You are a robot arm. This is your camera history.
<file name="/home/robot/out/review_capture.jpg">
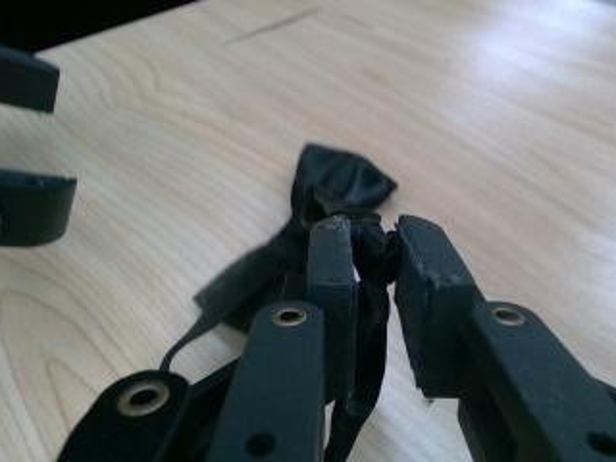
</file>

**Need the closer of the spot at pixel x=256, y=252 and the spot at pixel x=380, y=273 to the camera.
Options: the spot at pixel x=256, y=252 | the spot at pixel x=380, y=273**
the spot at pixel x=380, y=273

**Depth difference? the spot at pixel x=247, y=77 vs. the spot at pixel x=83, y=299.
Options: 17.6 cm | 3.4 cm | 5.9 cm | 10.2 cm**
10.2 cm

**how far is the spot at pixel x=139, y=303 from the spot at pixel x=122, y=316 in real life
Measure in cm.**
0.7 cm

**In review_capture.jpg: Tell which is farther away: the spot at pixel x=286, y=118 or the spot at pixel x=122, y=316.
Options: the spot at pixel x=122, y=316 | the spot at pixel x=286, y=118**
the spot at pixel x=286, y=118

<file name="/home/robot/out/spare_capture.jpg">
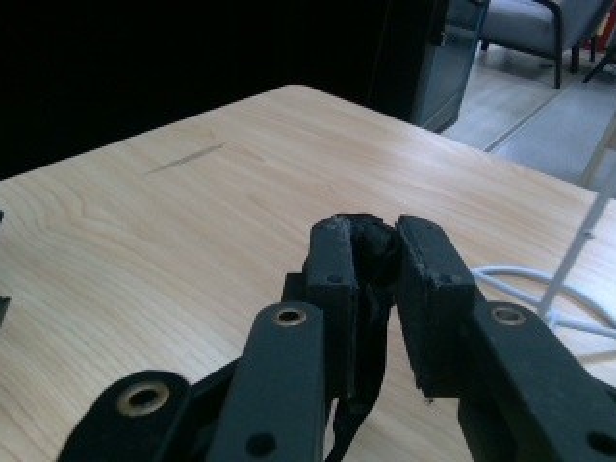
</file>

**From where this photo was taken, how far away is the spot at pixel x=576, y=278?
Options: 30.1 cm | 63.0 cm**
30.1 cm

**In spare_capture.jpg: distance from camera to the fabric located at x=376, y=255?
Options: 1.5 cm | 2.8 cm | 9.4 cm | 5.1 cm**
9.4 cm

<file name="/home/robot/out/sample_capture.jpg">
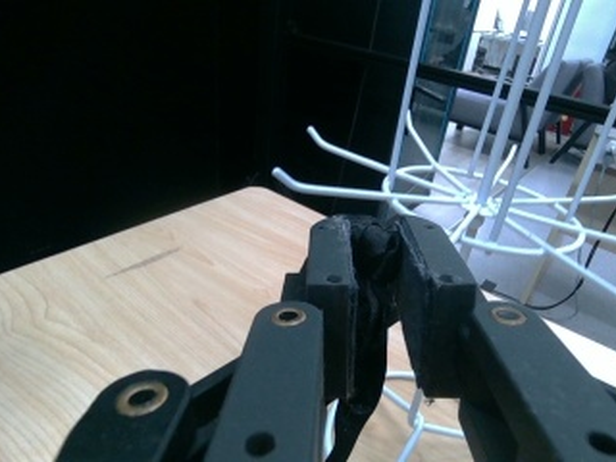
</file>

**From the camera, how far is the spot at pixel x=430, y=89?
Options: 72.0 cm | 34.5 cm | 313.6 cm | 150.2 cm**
150.2 cm

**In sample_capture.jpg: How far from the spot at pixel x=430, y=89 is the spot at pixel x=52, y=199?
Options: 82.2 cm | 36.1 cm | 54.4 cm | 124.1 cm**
124.1 cm

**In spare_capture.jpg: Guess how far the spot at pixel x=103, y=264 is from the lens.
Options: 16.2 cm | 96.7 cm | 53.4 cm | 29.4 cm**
29.4 cm

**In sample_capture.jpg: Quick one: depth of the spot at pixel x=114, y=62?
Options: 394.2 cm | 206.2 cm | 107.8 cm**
107.8 cm

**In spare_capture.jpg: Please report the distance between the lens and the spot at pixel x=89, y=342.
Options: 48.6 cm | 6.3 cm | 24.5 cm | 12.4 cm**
24.5 cm

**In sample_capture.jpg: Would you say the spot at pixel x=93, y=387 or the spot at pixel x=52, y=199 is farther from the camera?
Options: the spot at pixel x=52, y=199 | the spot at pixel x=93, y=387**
the spot at pixel x=52, y=199

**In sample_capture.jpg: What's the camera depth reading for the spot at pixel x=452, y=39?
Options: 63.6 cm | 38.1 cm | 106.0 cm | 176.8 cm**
176.8 cm

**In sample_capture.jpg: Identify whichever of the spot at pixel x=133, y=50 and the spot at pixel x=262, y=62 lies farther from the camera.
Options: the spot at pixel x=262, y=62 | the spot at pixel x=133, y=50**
the spot at pixel x=262, y=62

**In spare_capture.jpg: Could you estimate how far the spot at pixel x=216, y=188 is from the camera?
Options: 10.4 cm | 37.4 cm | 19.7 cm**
37.4 cm

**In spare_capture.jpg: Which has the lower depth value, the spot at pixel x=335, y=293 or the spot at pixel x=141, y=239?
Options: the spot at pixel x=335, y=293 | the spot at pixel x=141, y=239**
the spot at pixel x=335, y=293

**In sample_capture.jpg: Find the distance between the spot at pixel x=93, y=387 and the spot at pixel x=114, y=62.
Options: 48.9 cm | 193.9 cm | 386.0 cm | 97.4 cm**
97.4 cm

